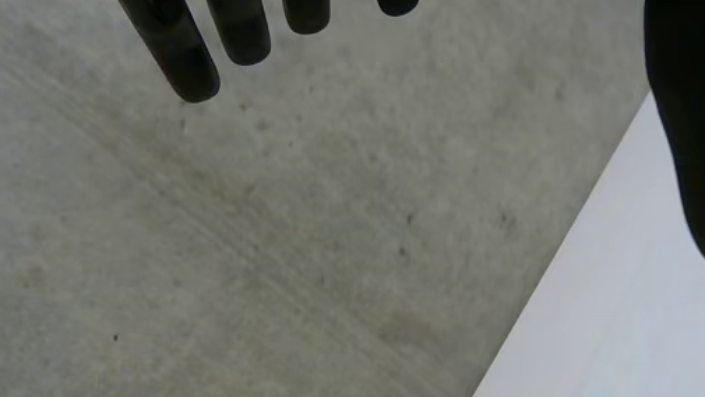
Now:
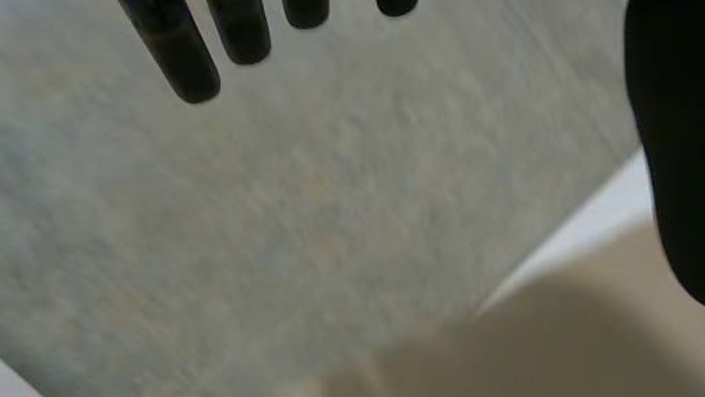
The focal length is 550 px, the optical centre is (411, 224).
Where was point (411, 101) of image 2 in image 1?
out of view
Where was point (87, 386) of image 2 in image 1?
out of view
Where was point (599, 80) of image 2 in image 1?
[410, 341]
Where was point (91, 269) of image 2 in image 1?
out of view
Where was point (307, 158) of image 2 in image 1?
out of view
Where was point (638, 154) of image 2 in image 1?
out of view
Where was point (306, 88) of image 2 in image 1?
out of view
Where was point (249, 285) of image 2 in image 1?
out of view
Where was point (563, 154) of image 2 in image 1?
out of view
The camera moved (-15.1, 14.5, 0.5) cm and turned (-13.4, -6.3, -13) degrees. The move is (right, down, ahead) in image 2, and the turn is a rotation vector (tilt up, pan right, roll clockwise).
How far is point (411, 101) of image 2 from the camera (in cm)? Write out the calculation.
Same point in image 1: out of view, so can't triangulate
Depth ≈ 53.3 cm
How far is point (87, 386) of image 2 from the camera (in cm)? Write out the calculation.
Same point in image 1: out of view, so can't triangulate
Depth ≈ 47.4 cm
